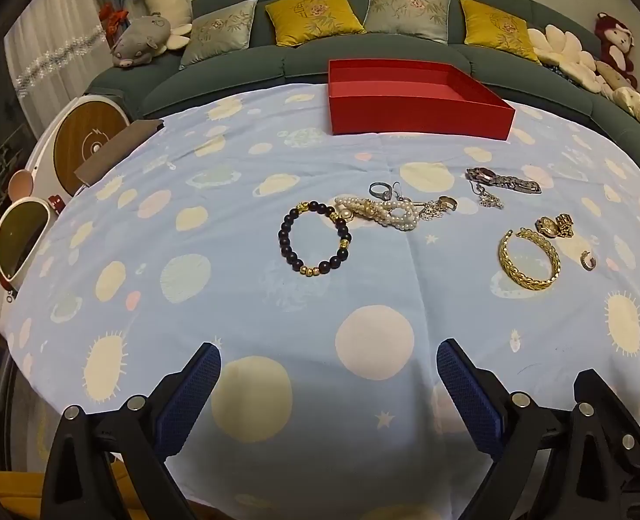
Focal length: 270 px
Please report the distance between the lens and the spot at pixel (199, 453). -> 0.118m
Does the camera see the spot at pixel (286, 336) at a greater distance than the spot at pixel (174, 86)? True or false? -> false
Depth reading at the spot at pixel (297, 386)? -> 0.141m
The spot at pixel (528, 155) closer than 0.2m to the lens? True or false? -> false
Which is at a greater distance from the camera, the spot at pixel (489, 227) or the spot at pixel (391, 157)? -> the spot at pixel (391, 157)
